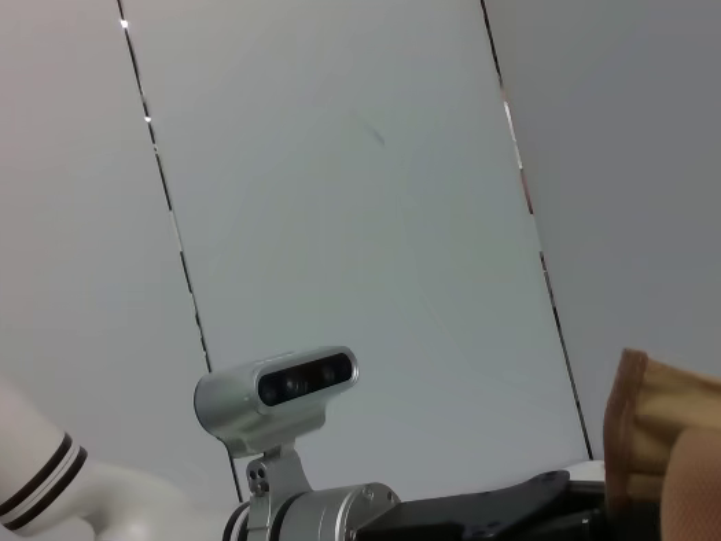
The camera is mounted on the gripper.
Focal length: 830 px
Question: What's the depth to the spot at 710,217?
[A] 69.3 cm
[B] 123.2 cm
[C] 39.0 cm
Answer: [A]

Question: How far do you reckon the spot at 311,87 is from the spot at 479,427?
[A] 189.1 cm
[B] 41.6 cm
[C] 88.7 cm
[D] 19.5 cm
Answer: [B]

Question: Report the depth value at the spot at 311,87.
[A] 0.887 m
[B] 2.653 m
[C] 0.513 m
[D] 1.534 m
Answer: [A]

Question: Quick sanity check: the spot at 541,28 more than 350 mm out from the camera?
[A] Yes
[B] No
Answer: [A]

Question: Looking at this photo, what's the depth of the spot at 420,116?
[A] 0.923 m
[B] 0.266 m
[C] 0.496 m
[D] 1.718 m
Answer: [A]

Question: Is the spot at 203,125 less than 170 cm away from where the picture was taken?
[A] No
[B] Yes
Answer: [B]

